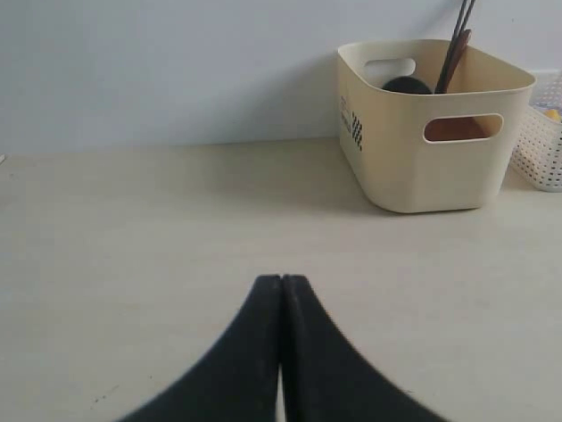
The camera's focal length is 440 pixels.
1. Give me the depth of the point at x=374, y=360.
0.338 m or so.
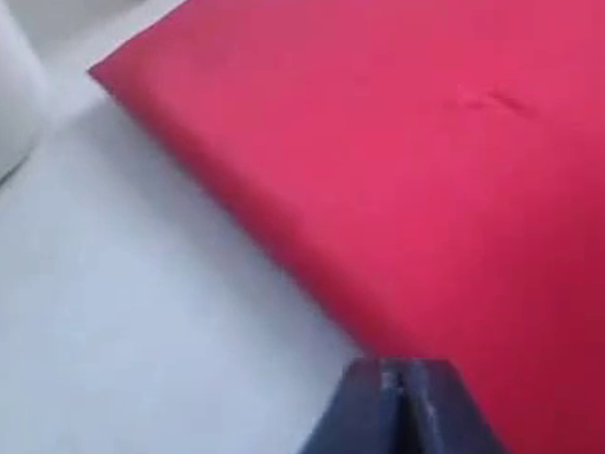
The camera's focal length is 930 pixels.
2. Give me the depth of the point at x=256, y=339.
0.354 m or so.
